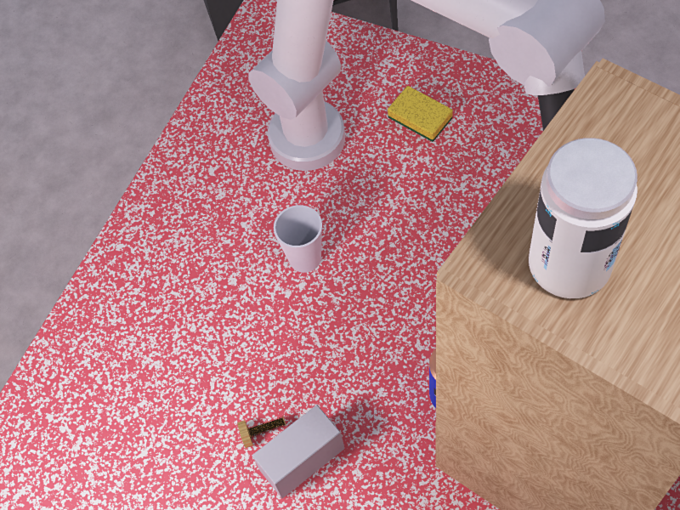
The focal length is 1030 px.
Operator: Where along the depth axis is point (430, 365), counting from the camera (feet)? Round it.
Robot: 5 ft
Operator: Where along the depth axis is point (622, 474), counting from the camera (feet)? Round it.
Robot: 3 ft
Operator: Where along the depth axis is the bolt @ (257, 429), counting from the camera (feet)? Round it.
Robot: 5 ft
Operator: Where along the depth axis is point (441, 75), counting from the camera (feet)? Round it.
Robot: 6 ft
